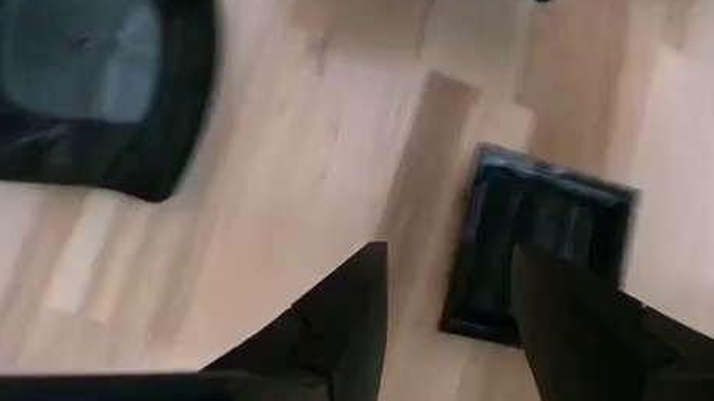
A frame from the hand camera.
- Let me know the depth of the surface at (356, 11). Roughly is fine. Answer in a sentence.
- The surface at (356, 11) lies at roughly 0.18 metres from the camera.
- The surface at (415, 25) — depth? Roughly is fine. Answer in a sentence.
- The surface at (415, 25) has a depth from the camera of 0.19 metres.
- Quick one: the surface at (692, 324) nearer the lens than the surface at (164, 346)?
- no
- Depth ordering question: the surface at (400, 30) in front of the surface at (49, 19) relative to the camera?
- no
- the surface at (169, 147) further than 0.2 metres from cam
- no
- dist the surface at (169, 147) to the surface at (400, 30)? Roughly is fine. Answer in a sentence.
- The surface at (169, 147) and the surface at (400, 30) sit about 0.09 metres from each other.
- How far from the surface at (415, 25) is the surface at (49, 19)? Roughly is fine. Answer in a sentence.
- A straight line from the surface at (49, 19) to the surface at (415, 25) would be 0.12 metres long.
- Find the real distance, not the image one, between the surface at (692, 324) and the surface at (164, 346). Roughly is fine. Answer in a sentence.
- distance from the surface at (692, 324) to the surface at (164, 346) is roughly 0.19 metres
